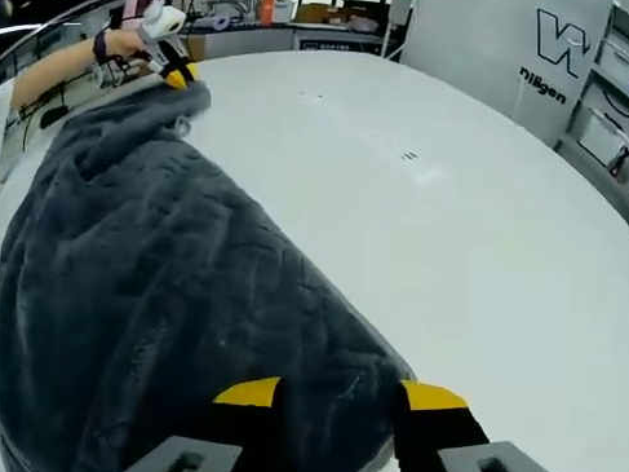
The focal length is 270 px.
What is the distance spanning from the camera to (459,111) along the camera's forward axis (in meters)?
0.477

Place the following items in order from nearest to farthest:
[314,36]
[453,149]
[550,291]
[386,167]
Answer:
1. [550,291]
2. [386,167]
3. [453,149]
4. [314,36]

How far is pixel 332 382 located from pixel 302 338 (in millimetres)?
28

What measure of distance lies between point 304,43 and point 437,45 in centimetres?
119.8

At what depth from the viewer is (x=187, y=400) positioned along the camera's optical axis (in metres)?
0.099

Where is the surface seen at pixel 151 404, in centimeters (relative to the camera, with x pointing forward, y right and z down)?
(9.3, -7.9, 7.6)

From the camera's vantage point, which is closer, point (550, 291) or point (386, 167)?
point (550, 291)

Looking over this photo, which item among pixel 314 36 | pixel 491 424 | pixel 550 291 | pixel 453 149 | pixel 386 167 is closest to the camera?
pixel 491 424

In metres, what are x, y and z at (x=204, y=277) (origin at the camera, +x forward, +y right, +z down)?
(0.148, -0.064, 0.023)

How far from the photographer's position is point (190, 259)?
155 mm

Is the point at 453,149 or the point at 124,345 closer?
the point at 124,345

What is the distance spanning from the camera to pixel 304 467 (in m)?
0.086

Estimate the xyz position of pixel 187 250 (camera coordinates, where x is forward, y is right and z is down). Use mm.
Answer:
(159, -80, 8)

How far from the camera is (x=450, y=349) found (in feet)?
0.463

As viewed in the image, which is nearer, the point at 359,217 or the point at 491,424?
the point at 491,424

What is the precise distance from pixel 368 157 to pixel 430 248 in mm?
132

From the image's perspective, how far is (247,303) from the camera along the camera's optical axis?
0.143 meters

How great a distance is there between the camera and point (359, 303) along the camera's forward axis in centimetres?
16.2

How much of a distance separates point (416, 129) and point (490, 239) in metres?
0.216

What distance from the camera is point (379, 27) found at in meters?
1.971

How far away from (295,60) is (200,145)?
53.5cm

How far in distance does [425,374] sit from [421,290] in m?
0.059

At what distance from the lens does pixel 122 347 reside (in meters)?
0.111
